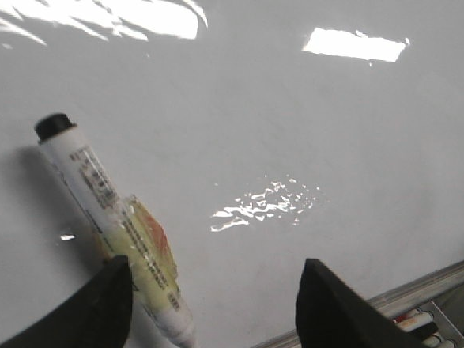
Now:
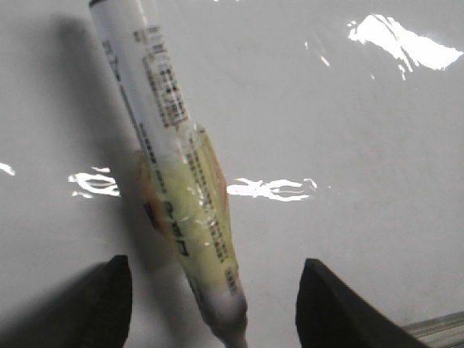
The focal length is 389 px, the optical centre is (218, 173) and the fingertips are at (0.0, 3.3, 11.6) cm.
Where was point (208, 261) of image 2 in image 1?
[153, 291]
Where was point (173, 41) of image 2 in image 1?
[104, 141]
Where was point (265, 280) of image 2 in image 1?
[215, 295]
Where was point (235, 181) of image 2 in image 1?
[174, 226]
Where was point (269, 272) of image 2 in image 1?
[216, 289]
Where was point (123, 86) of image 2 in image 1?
[70, 188]
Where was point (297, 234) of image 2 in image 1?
[235, 254]
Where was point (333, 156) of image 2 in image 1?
[252, 188]
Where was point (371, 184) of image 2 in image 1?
[289, 201]
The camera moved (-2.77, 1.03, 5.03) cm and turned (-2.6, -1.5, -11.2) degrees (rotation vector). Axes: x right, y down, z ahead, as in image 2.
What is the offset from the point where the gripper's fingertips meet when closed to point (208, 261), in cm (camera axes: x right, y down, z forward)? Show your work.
Match in image 1: (153, 291)
Lens distortion: small
With the camera's turn undone = (153, 291) rotated by (2.6, 1.5, 11.2) degrees = (144, 258)
Disparity in x = 144 - 208 = -64 px
Pixels from centre = 144 - 218 = -74 px
Depth = (focal length * move right - pixels from centre * move ahead) / disparity = (389 * (-2.77) - (-74) * 5.03) / (-64) = (-1077.53 - (-372.22)) / (-64) = -705.31 / (-64) = 11.0 cm
Right of the camera = (x - centre x) * depth / focal length = (208 - 218) * 11.0 / 389 = -0.3 cm
Down from the camera = (y - centre y) * depth / focal length = (261 - 173) * 11.0 / 389 = 2.5 cm
From the fingertips = (right, down, depth) - fingertips = (-0.3, 2.5, 11.0) - (0.0, 3.3, 11.6) = (-0.3, -0.8, -0.6) cm
Is that point where the fingertips would close? yes
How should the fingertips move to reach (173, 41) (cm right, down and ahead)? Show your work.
Match in image 1: (104, 141)
Lens distortion: small
With the camera's turn undone = (104, 141) rotated by (2.6, 1.5, 11.2) degrees = (124, 103)
Disparity in y = 103 - 41 = 62 px
Pixels from centre = 103 - 173 = -70 px
Depth = (focal length * move down - pixels from centre * move ahead) / disparity = (389 * 1.03 - (-70) * 5.03) / 62 = (400.67 - (-352.1)) / 62 = 752.77 / 62 = 12.1 cm
Right of the camera = (x - centre x) * depth / focal length = (173 - 218) * 12.1 / 389 = -1.4 cm
Down from the camera = (y - centre y) * depth / focal length = (41 - 173) * 12.1 / 389 = -4.1 cm
From the fingertips = (right, down, depth) - fingertips = (-1.4, -4.1, 12.1) - (0.0, 3.3, 11.6) = (-1.4, -7.4, 0.5) cm
Is that point where the fingertips would close? no
